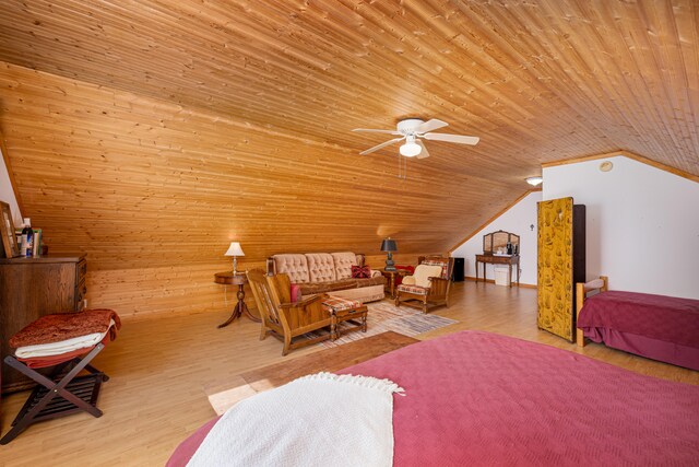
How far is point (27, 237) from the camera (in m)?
3.010
